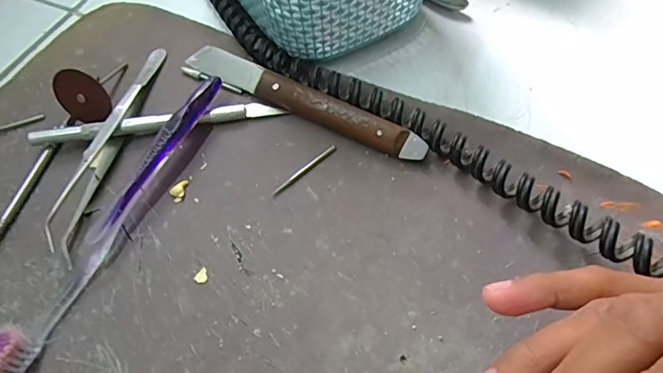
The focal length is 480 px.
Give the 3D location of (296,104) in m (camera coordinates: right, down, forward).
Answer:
(-0.019, -0.045, 0.262)

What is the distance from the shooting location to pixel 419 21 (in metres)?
0.31

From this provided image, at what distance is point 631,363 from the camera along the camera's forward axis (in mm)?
124

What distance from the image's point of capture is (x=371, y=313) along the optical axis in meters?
0.21

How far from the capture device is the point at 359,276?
0.723ft

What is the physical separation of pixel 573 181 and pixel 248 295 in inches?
6.61

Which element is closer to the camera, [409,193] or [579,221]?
[579,221]

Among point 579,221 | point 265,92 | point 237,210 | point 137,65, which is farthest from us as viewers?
point 137,65

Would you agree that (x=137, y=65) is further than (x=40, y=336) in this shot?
Yes

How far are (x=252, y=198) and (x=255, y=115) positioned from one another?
0.05 metres

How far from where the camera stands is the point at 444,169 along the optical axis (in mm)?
248

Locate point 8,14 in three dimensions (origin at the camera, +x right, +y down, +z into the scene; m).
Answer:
(-0.224, -0.119, 0.332)

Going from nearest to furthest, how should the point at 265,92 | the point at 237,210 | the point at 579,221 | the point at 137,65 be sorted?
1. the point at 579,221
2. the point at 237,210
3. the point at 265,92
4. the point at 137,65

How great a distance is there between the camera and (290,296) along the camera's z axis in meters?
0.22

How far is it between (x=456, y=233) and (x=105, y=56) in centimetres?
23.8

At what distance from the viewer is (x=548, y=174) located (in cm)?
24.2

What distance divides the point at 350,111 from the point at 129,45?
0.16m

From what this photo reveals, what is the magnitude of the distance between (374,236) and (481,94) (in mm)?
112

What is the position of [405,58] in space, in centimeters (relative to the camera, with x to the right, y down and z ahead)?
(4.5, -7.9, 29.5)

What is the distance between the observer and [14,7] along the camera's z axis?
1.100ft

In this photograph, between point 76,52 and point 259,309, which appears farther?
point 76,52

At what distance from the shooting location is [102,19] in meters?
0.32

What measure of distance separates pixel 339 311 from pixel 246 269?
48 mm
